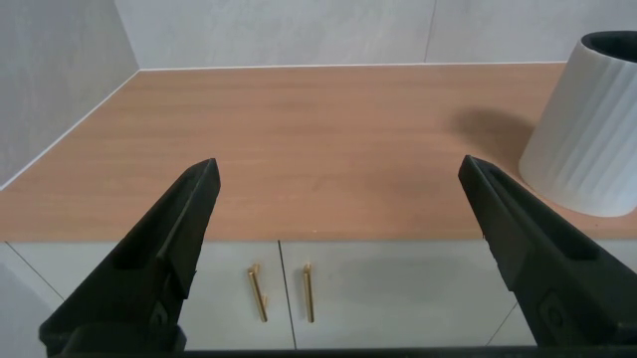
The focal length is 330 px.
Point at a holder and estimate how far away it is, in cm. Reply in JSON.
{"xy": [587, 129], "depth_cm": 39.8}
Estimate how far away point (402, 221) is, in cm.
43.8
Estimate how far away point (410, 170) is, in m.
0.53
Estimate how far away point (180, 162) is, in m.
0.56
